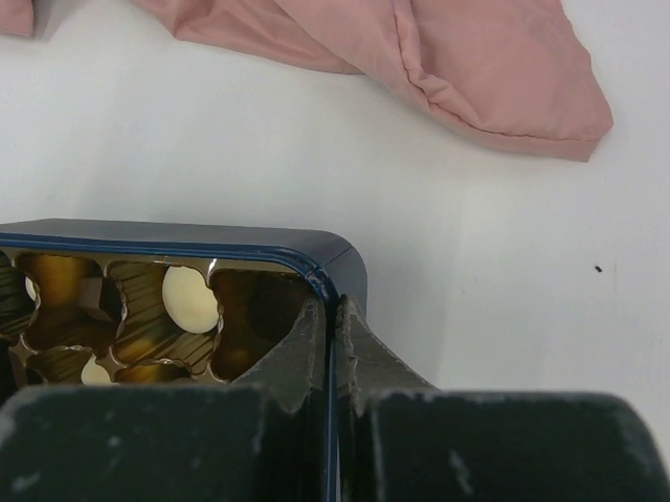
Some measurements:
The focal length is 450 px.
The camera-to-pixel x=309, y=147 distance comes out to 313 mm.
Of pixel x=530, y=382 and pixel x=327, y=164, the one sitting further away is pixel x=327, y=164.
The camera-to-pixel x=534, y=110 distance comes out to 272 mm.
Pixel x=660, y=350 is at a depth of 268 mm.
